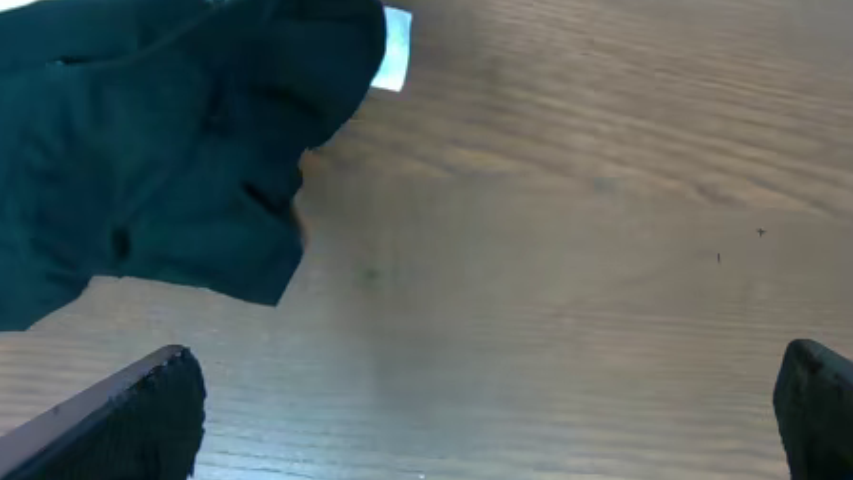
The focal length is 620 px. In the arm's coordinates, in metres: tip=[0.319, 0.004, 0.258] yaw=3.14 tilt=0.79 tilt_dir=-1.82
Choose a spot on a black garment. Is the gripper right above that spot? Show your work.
Black garment: pixel (94, 126)
Spot straight below the gripper: (359, 353)
Gap right in the image ≈ -0.135 m
Gap up in the image ≈ 0.103 m
Image right, in the arm's axes = (cos(yaw), sin(yaw)) = (cos(3.14), sin(3.14)) = (-1.000, 0.002)
Image up, in the arm's axes = (-sin(yaw), cos(yaw)) = (-0.002, -1.000)
Move = gap right × image right + gap up × image up = -0.135 × (-1.000, 0.002) + 0.103 × (-0.002, -1.000) = (0.135, -0.103) m
Target = tip + move = (0.319, 0.004) + (0.135, -0.103) = (0.454, -0.099) m
Length of the move = √(0.135² + (-0.103)²) = 0.170 m
Lined up (within 0.02 m)? 0.170 ≥ 0.02, so no
